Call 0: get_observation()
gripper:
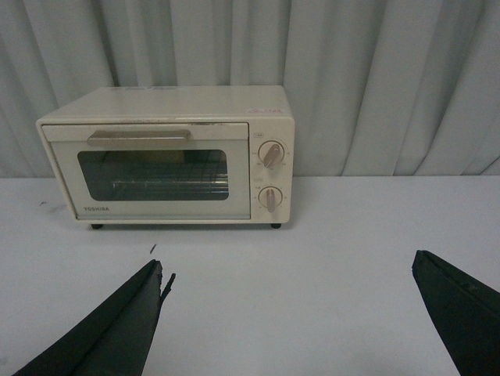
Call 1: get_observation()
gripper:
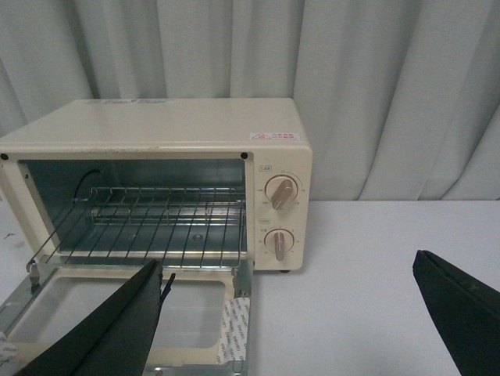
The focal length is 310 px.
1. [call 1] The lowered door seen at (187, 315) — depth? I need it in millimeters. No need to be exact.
around 385 mm
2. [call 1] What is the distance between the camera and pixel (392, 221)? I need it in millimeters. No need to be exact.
around 550 mm
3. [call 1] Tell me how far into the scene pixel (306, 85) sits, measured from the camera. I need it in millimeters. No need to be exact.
around 473 mm
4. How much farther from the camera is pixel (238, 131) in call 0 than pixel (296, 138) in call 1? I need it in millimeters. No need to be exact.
72 mm
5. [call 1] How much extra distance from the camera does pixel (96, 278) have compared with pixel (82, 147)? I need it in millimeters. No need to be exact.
around 95 mm
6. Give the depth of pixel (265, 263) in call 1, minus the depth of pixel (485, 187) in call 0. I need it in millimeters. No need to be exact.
-264 mm
